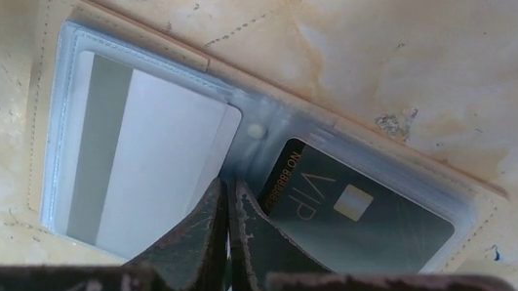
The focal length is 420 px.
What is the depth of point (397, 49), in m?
0.116
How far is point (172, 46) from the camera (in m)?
0.134
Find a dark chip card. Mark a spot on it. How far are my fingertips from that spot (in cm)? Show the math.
Where the fingertips would meet: at (229, 186), depth: about 14.9 cm
Dark chip card: at (368, 231), depth: about 13.7 cm
Forward = object depth - fingertip depth = 13.7 - 14.9 = -1.2 cm
Right of the fingertips: about 4.6 cm
Down from the fingertips: about 1.3 cm
Total distance = sqrt(forward^2 + right^2 + down^2) = sqrt((-1.2)^2 + 4.6^2 + 1.3^2) = 4.9 cm
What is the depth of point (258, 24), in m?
0.124
